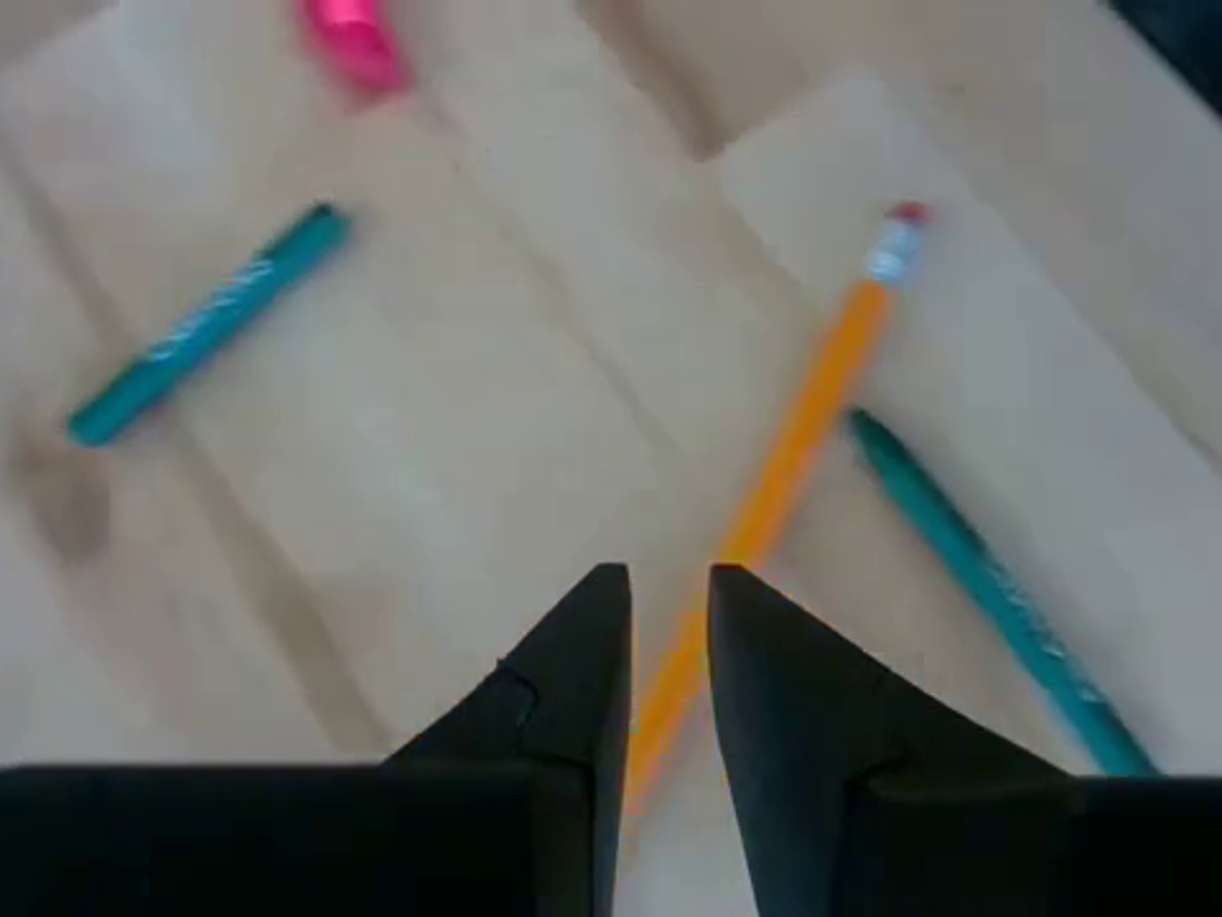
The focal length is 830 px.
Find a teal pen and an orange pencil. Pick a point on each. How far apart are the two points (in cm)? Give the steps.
Teal pen: at (319, 233), depth ≈ 18.4 cm
Orange pencil: at (849, 342), depth ≈ 17.5 cm
Offset across the image ≈ 11.9 cm
Depth offset = 18.4 - 17.5 = 0.9 cm
Total distance = sqrt(offset across the image^2 + depth offset^2) = sqrt(11.9^2 + 0.9^2) = 11.9 cm
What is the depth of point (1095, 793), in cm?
3.6
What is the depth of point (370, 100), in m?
0.196
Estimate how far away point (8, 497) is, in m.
0.184
